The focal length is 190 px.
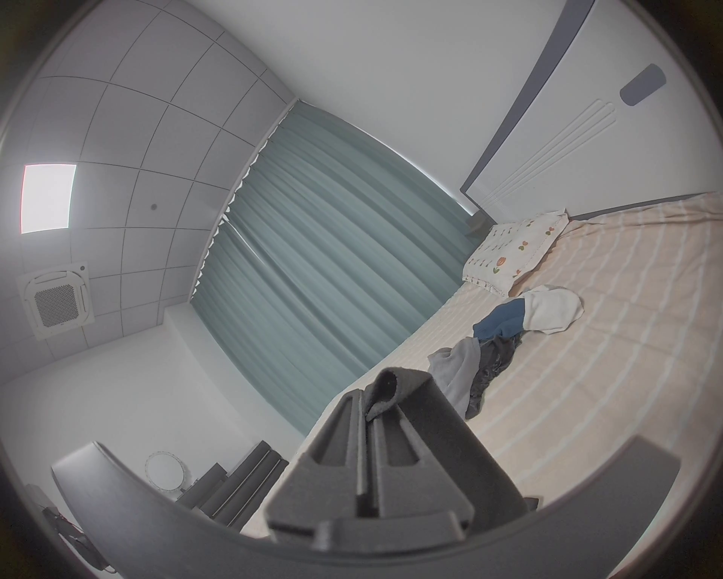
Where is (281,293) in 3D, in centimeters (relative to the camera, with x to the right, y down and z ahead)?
(-86.2, 3.4, 203.6)

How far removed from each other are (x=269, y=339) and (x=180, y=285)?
168.5cm

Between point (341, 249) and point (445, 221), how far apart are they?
37.36 inches

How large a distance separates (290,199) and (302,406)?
2491mm

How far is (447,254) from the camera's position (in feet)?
5.069

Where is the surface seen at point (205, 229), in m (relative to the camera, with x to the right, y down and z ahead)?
(-1.996, -0.778, 2.037)

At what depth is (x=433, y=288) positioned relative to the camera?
1.618 meters

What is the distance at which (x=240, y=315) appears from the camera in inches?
89.75

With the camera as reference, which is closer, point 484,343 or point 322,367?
point 484,343

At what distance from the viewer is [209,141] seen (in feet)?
4.222

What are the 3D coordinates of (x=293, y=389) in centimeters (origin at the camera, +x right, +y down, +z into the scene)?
(-84.6, 125.5, 224.1)

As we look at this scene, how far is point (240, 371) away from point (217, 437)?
0.986m

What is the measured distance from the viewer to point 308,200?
69.92 inches

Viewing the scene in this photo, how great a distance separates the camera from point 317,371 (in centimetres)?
208.4

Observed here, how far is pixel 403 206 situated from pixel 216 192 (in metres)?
2.098

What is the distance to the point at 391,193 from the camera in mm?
1578

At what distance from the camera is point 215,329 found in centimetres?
248.9

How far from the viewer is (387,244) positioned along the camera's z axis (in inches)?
65.42

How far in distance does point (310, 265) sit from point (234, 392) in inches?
81.41

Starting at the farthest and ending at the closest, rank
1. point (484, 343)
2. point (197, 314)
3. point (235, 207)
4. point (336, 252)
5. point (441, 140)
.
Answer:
point (197, 314)
point (235, 207)
point (336, 252)
point (441, 140)
point (484, 343)

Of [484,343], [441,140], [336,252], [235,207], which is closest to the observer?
[484,343]

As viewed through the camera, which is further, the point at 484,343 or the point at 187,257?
the point at 187,257

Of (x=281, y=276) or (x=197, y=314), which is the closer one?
(x=281, y=276)
